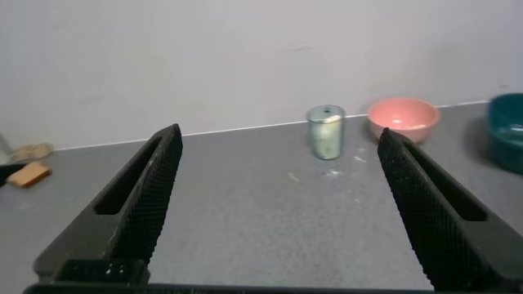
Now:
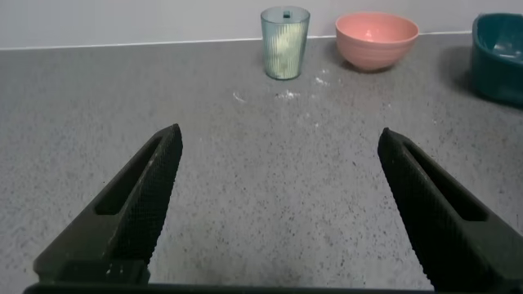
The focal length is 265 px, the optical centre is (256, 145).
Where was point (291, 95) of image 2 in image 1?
[335, 173]
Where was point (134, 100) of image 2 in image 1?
[217, 181]
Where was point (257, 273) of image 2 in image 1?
out of view
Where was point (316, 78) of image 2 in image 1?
[355, 157]
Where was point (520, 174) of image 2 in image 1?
out of view
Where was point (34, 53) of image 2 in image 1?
[142, 143]
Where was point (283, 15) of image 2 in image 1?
[324, 111]
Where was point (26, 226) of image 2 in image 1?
[161, 279]
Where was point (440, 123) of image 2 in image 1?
hidden
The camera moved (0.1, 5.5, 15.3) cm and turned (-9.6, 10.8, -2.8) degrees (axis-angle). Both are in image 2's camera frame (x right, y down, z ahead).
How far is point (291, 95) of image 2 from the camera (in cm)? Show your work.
In image 1: (335, 173)
Lens distortion: small
Without the rotation = (335, 173) rotated by (9.6, -10.8, 2.8) degrees = (282, 131)
Disparity in y = 131 - 95 = 36 px
Pixels from centre = 131 - 145 = -14 px
Depth = (focal length * move down - pixels from centre * move ahead) / disparity = (265 * 5.5 - (-14) * 15.3) / 36 = (1457.5 - (-214.2)) / 36 = 1671.7 / 36 = 46.4 cm
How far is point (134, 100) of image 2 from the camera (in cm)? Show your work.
In image 1: (217, 181)
Lens distortion: small
Without the rotation = (217, 181) rotated by (9.6, -10.8, 2.8) degrees = (164, 134)
Disparity in y = 134 - 100 = 34 px
Pixels from centre = 134 - 145 = -11 px
Depth = (focal length * move down - pixels from centre * move ahead) / disparity = (265 * 5.5 - (-11) * 15.3) / 34 = (1457.5 - (-168.3)) / 34 = 1625.8 / 34 = 47.8 cm
